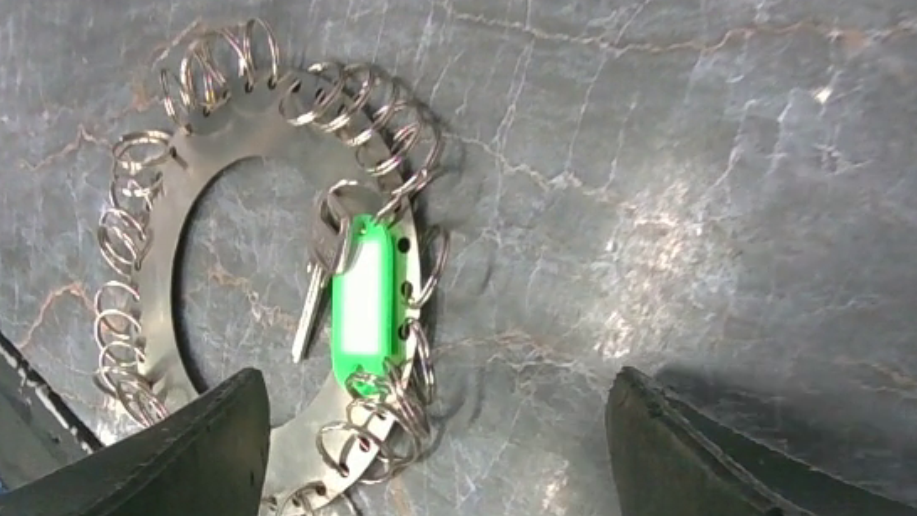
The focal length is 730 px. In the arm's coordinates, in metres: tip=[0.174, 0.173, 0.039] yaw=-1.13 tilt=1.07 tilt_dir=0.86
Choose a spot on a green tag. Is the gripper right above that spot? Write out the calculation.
Green tag: at (361, 289)
Going straight down, the gripper lands at: (517, 374)
Error right in the image ≈ -0.043 m
Error up in the image ≈ 0.021 m
Image right, in the arm's axes = (cos(yaw), sin(yaw)) = (cos(-1.13), sin(-1.13)) = (0.427, -0.904)
Image up, in the arm's axes = (-sin(yaw), cos(yaw)) = (0.904, 0.427)
Move = error right · image right + error up · image up = -0.043 · (0.427, -0.904) + 0.021 · (0.904, 0.427) = (0.001, 0.048) m
Target = tip + move = (0.174, 0.173) + (0.001, 0.048) = (0.175, 0.221) m
Length of the move = √(0.001² + 0.048²) = 0.048 m
Lined up (within 0.02 m)? 0.048 ≥ 0.02, so no
